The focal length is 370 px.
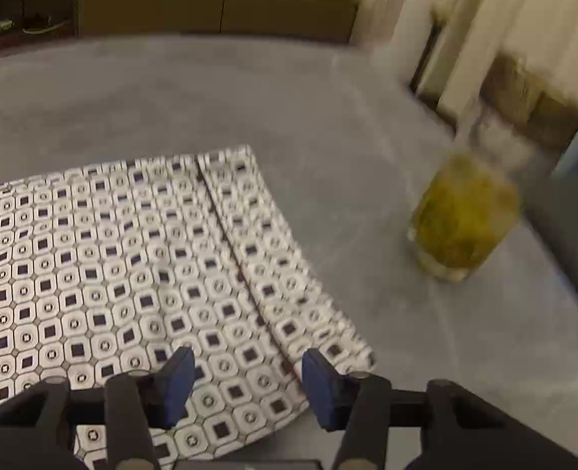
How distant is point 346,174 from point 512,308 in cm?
15.0

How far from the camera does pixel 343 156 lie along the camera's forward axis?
290 millimetres

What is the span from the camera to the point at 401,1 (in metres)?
1.448

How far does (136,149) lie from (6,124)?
0.419ft

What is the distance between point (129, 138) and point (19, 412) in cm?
22.4

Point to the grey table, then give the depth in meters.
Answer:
(195,96), 0.308 meters

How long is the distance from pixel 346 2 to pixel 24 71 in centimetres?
153.8

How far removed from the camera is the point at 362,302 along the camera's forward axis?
195 millimetres

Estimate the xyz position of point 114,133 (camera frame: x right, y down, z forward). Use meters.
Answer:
(-0.124, -0.077, 0.249)

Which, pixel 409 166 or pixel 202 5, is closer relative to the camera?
pixel 409 166

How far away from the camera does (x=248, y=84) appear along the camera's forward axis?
13.53 inches

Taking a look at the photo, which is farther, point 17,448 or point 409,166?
point 409,166

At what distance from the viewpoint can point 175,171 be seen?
0.762 feet

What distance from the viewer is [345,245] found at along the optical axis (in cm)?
22.1

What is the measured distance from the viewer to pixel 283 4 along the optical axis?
1.403 meters

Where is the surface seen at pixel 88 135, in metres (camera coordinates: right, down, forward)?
(-0.142, -0.075, 0.242)

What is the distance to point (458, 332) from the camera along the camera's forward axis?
0.198 metres

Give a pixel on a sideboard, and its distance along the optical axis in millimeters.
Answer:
(144,10), 1235 millimeters

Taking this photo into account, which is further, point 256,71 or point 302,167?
point 256,71
